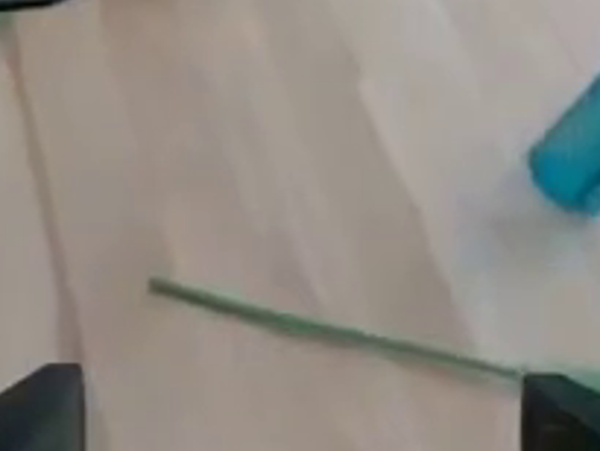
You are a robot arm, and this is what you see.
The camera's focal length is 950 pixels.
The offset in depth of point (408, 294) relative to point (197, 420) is 87 millimeters.
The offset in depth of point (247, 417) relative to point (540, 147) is -167 millimeters.
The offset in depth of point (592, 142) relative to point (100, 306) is 133 millimeters.
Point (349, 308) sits 432 millimeters from the camera.
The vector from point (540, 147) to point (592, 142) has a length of 38 millimeters.
